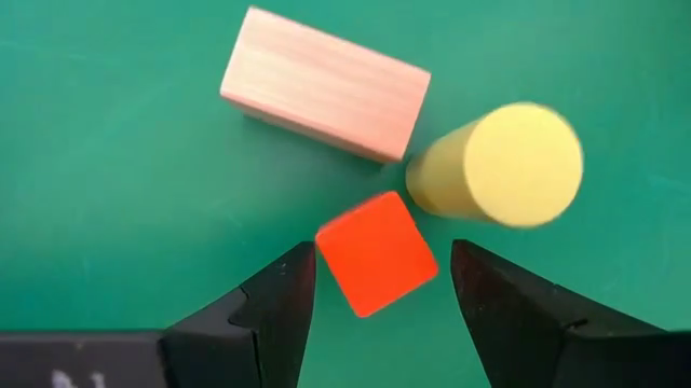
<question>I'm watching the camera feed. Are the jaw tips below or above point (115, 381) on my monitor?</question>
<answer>The jaw tips appear above point (115, 381) in the photo.</answer>
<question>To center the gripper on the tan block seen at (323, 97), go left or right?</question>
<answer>I'd say left.</answer>
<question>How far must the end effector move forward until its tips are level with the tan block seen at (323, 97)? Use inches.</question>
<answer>About 0.4 inches, forward only.</answer>
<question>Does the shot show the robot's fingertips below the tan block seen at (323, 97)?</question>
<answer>Yes.</answer>
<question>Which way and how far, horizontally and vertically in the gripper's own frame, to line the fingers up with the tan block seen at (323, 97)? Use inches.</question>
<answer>Move 0.7 inches left and 1.9 inches up.</answer>
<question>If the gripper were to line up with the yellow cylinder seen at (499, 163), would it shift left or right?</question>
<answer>Easy: right.</answer>
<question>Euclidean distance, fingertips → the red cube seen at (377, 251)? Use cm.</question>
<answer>1.3 centimetres away.</answer>
